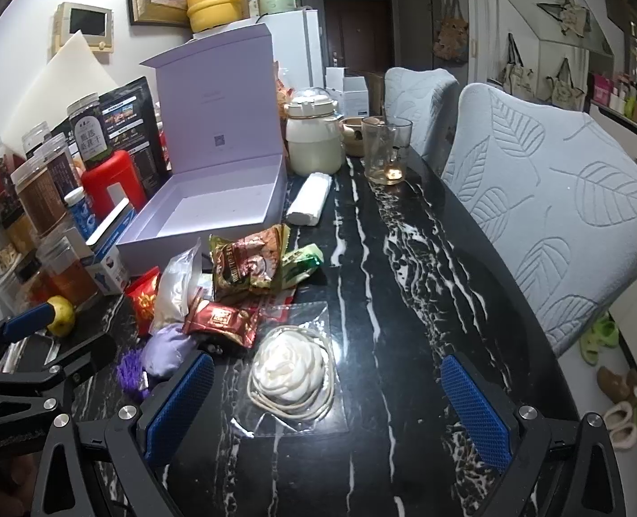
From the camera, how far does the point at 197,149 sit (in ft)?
1.456

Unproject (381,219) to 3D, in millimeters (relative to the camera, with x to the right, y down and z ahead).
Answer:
(88, -55, 379)

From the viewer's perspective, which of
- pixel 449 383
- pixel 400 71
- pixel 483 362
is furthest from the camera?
pixel 400 71

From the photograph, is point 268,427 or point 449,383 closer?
point 449,383

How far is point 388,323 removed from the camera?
0.818 ft

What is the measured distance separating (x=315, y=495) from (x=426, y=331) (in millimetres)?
172

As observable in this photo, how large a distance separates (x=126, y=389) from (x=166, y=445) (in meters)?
0.212

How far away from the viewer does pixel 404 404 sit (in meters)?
0.187

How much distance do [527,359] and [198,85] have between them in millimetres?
602

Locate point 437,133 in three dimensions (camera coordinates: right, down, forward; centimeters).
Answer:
(27.8, -30.0, 56.4)

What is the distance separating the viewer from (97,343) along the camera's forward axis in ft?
0.366

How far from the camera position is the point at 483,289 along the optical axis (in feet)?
0.873

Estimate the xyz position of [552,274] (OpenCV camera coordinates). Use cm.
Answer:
(28.7, 1.6, 24.8)

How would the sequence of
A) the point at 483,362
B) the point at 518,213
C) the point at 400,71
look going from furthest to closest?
the point at 400,71 > the point at 518,213 > the point at 483,362

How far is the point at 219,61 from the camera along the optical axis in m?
0.359

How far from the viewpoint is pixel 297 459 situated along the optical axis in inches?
6.39

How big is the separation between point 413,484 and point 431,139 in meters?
0.652

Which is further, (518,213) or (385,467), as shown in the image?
(518,213)

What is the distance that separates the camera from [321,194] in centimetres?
41.3

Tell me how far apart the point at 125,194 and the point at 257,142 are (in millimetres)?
239

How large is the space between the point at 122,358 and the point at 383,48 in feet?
13.680

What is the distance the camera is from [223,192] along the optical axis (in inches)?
19.20

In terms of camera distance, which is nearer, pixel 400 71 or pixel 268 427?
pixel 268 427
